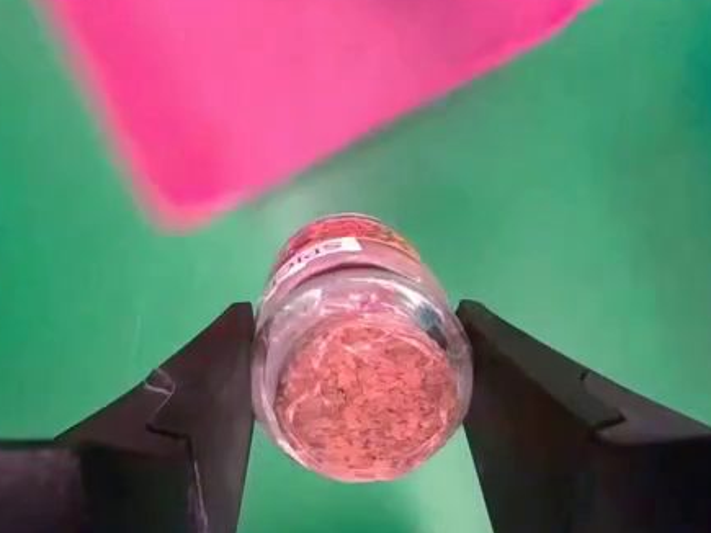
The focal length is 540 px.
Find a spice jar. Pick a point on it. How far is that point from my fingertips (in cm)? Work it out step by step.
Where the fingertips would meet: pixel (365, 330), depth: about 10.9 cm
Spice jar: pixel (360, 373), depth: about 8.6 cm
Ahead = object depth - fingertip depth = 8.6 - 10.9 = -2.3 cm
Right of the fingertips: about -0.3 cm
Down from the fingertips: about 0.3 cm
Straight-line distance = sqrt(ahead^2 + right^2 + down^2) = sqrt((-2.3)^2 + (-0.3)^2 + 0.3^2) = 2.3 cm
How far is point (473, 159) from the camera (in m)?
0.258
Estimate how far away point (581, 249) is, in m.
0.254
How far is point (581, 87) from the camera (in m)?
0.246
